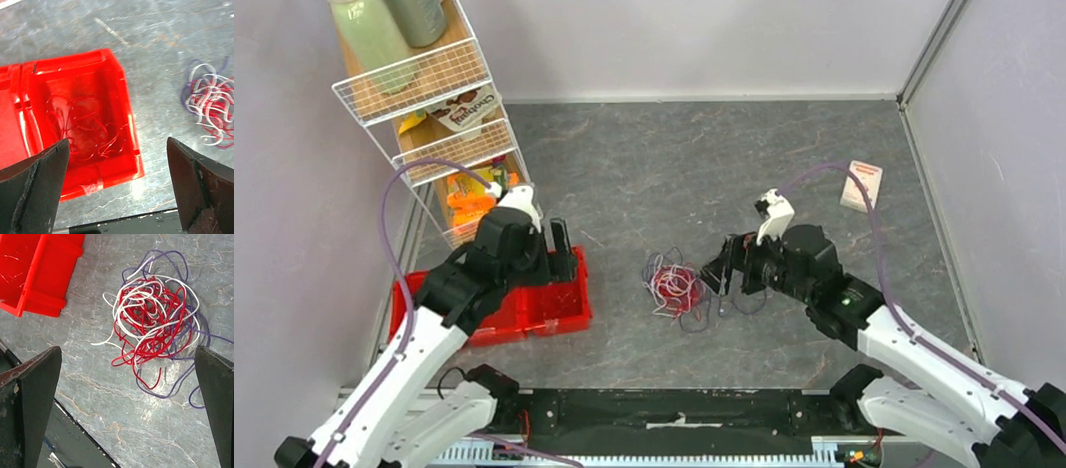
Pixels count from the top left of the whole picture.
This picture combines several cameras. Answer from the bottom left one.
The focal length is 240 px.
**Question:** What lateral correction lines the TCP up with the red bins at pixel <52, 257>? Reply in plain English.
**Answer:** Roughly 0.109 meters to the left.

**Question:** how far in front of the tool tip is the red bins at pixel <52, 257>, along the approach
Reply in plain English.
**Answer:** 0.218 meters ahead.

